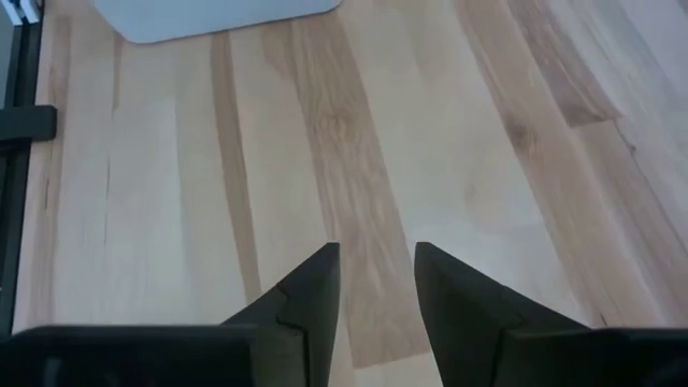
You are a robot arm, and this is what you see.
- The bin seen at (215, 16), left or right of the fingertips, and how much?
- 10.6 cm to the left
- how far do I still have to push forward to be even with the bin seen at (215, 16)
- 18.5 cm
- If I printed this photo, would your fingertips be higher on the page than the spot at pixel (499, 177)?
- no
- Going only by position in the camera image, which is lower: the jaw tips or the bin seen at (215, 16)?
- the jaw tips
